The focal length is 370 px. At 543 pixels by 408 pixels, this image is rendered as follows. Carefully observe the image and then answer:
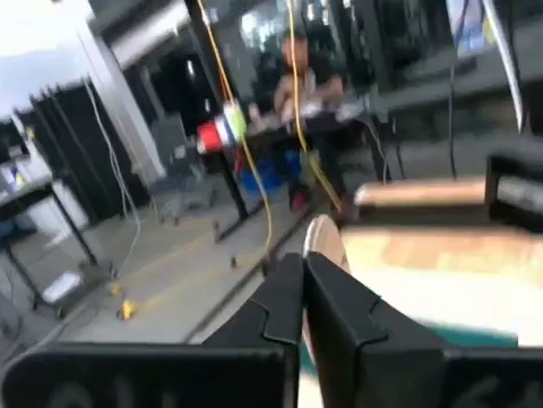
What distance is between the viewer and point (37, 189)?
119.51 inches

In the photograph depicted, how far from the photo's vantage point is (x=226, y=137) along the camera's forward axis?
8.678ft

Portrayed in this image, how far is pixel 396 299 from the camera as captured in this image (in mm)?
480

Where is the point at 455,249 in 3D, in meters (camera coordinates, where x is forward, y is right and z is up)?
(0.544, 0.270, -0.068)

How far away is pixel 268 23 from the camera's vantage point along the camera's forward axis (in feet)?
12.02

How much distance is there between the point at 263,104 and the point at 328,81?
744 mm

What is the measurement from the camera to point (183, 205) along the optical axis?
14.824 ft

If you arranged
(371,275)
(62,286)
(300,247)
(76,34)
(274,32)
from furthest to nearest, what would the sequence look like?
1. (76,34)
2. (274,32)
3. (62,286)
4. (300,247)
5. (371,275)

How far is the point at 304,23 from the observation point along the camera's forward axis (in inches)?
132.13

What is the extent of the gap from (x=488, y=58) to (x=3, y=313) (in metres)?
3.47

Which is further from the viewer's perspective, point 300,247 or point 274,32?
point 274,32

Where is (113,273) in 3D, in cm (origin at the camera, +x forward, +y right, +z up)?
(339.2, -149.5, -66.0)

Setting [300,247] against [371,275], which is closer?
[371,275]

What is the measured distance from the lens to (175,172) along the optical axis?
4.36 meters

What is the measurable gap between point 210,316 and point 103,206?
10.156ft

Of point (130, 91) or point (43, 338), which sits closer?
point (43, 338)

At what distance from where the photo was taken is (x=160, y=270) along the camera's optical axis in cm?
311.6

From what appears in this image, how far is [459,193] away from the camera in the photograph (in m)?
0.66

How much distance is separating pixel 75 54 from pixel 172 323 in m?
3.68

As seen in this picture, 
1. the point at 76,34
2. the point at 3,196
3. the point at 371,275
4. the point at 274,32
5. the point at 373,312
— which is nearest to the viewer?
the point at 373,312

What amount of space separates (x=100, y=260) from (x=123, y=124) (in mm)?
1915

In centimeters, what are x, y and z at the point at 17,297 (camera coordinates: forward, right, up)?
(322.9, -232.9, -85.6)
